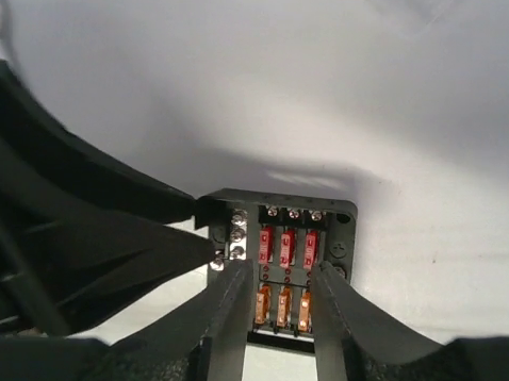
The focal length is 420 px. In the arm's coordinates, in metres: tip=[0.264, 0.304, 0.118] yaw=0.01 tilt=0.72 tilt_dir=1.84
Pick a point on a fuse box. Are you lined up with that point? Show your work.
Fuse box: pixel (289, 232)
Where the gripper would land if lowered vertically: (311, 225)
Offset right in the picture ~ -0.011 m
Offset up in the picture ~ -0.004 m
Picture right, in the arm's axes = (cos(yaw), sin(yaw)) = (cos(0.01), sin(0.01)) = (1.000, 0.010)
Picture up, in the arm's axes = (-sin(yaw), cos(yaw)) = (-0.010, 1.000)
Move = offset right * picture right + offset up * picture up = -0.011 * (1.000, 0.010) + (-0.004) * (-0.010, 1.000) = (-0.011, -0.004) m
Goal = tip + move = (0.264, 0.304) + (-0.011, -0.004) = (0.253, 0.300) m
Distance to move = sqrt((-0.011)**2 + (-0.004)**2) = 0.012 m
Lined up (within 0.02 m)? 0.012 < 0.02, so yes
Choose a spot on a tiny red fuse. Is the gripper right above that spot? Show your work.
Tiny red fuse: pixel (267, 232)
Where the gripper would land if lowered vertically: (311, 225)
Offset right in the picture ~ -0.023 m
Offset up in the picture ~ -0.004 m
Picture right, in the arm's axes = (cos(yaw), sin(yaw)) = (cos(0.01), sin(0.01)) = (1.000, 0.010)
Picture up, in the arm's axes = (-sin(yaw), cos(yaw)) = (-0.010, 1.000)
Move = offset right * picture right + offset up * picture up = -0.023 * (1.000, 0.010) + (-0.004) * (-0.010, 1.000) = (-0.023, -0.004) m
Goal = tip + move = (0.264, 0.304) + (-0.023, -0.004) = (0.241, 0.300) m
Distance to move = sqrt((-0.023)**2 + (-0.004)**2) = 0.023 m
Lined up (within 0.02 m)? 0.023 >= 0.02, so no
